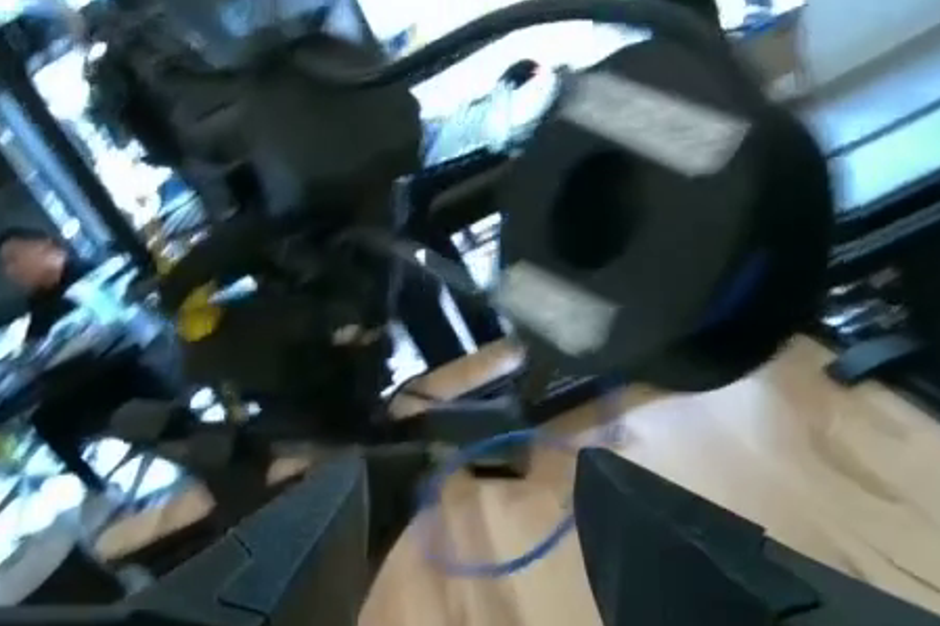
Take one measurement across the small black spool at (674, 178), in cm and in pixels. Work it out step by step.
Real size ≈ 6.6 cm
Endpoints: (634, 378), (699, 55)
Size in pixels = sqrt((699 - 634)^2 + (378 - 55)^2) = 329 px
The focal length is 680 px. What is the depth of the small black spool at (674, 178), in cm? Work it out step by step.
Depth = focal length * real size / size in pixels = 680 * 6.6 / 329 = 13.6 cm
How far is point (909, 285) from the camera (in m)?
0.556
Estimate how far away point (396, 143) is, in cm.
24.0
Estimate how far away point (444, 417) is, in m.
0.263
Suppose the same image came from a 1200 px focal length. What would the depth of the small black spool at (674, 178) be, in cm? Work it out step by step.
Depth = focal length * real size / size in pixels = 1200 * 6.6 / 329 = 24.1 cm
